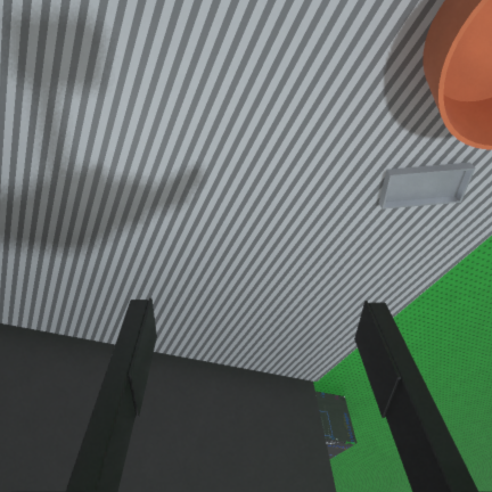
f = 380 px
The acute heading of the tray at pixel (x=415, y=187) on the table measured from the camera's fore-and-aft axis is 89°.
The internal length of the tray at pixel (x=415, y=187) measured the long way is 7.2 centimetres.
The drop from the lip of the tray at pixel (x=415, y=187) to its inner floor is 0.8 centimetres.
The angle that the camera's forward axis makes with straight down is 44°.
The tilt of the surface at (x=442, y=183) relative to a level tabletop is 0°.
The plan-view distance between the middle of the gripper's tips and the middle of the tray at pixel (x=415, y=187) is 20.3 centimetres.
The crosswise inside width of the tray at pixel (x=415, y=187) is 3.4 centimetres.
